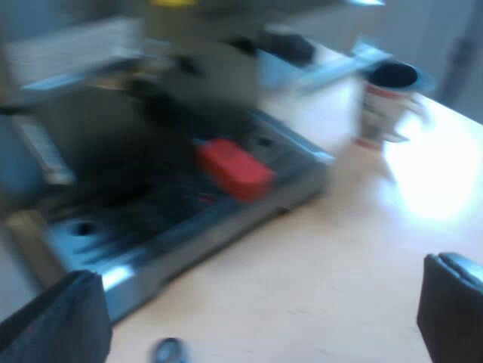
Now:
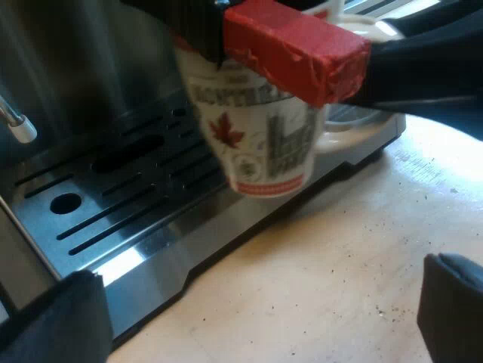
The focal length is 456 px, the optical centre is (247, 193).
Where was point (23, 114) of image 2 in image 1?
[54, 163]
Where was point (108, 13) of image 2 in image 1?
[119, 95]
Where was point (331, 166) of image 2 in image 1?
[270, 210]
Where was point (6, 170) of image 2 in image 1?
[37, 200]
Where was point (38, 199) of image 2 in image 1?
[63, 224]
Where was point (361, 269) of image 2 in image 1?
[283, 284]
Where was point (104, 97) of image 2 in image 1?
[110, 150]
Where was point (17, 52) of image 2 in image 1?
[55, 123]
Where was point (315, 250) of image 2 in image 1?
[253, 269]
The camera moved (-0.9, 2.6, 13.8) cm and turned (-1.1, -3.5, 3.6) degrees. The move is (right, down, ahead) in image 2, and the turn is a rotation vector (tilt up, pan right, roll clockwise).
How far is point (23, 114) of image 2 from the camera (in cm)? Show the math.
Match in image 1: (54, 163)
Lens distortion: small
Corrected for the turn = (54, 163) rotated by (1.1, 3.5, -3.6) degrees = (84, 166)
Parallax in x = 84 − 23 = 61 px
Pixels from centre = 84 − 247 = -163 px
Depth = (focal length × move right − pixels from centre × move ahead) ÷ parallax = (456 × (-0.9) − (-163) × 13.8) ÷ 61 = (-410.4 − (-2249.4)) ÷ 61 = 1839 ÷ 61 = 30.1 cm
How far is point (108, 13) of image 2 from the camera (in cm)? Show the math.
Match in image 1: (119, 95)
Lens distortion: small
Corrected for the turn = (119, 95) rotated by (1.1, 3.5, -3.6) degrees = (142, 95)
Parallax in y = 95 − 13 = 82 px
Pixels from centre = 95 − 193 = -98 px
Depth = (focal length × move down − pixels from centre × move ahead) ÷ parallax = (456 × 2.6 − (-98) × 13.8) ÷ 82 = (1185.6 − (-1352.4)) ÷ 82 = 2538 ÷ 82 = 31.0 cm
